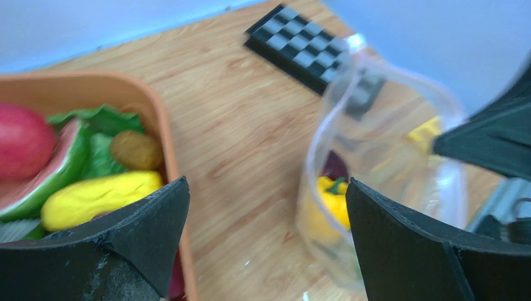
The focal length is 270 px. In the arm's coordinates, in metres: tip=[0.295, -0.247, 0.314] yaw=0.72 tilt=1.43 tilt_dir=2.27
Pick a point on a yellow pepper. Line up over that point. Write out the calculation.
Yellow pepper: pixel (91, 197)
Spot straight below the gripper: (231, 266)
Offset right in the image: about -0.156 m
Offset up in the image: about 0.039 m
Image right, in the arm's axes = (cos(yaw), sin(yaw)) = (cos(0.72), sin(0.72)) = (0.752, 0.659)
Image up, in the arm's axes = (-sin(yaw), cos(yaw)) = (-0.659, 0.752)
Move = offset right * image right + offset up * image up = -0.156 * (0.752, 0.659) + 0.039 * (-0.659, 0.752) = (-0.143, -0.073) m
Goal = tip + move = (0.295, -0.247) + (-0.143, -0.073) = (0.152, -0.320) m
Length of the move = sqrt((-0.143)^2 + (-0.073)^2) = 0.161 m
Lined up already (within 0.02 m)? 0.161 >= 0.02, so no
